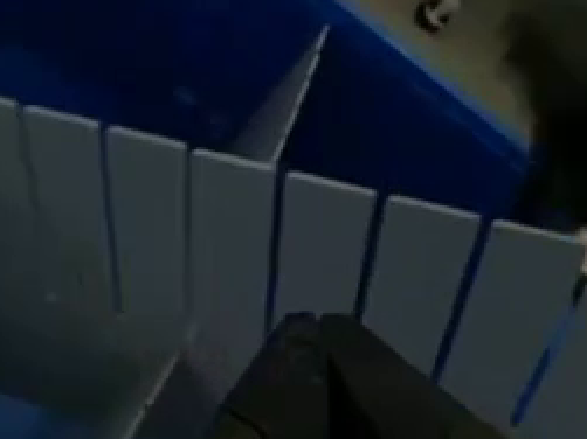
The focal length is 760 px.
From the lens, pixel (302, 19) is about 52.7 cm away.
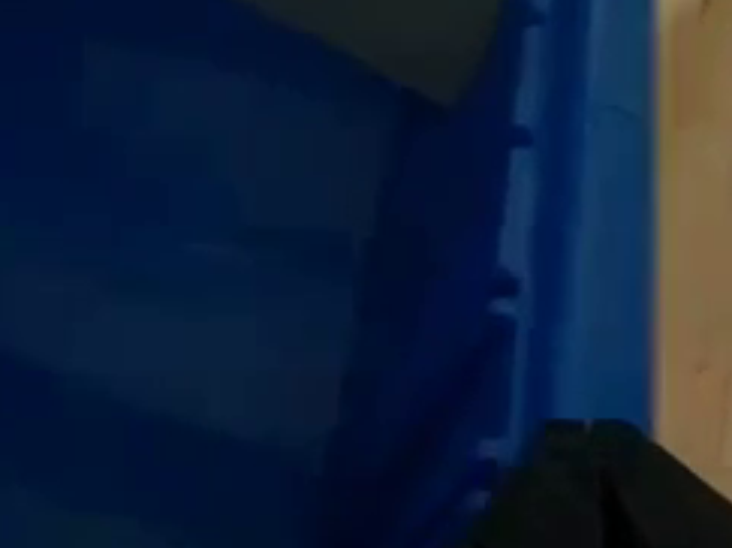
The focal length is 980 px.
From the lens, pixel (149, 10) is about 30.1 cm away.
